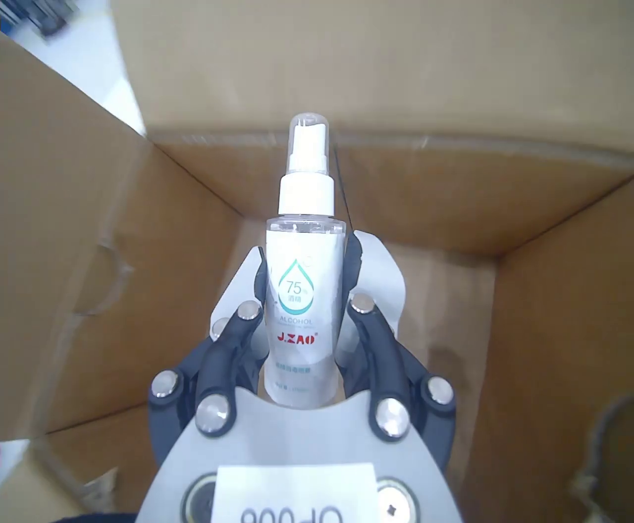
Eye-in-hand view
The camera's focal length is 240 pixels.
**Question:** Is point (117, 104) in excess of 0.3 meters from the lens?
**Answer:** Yes.

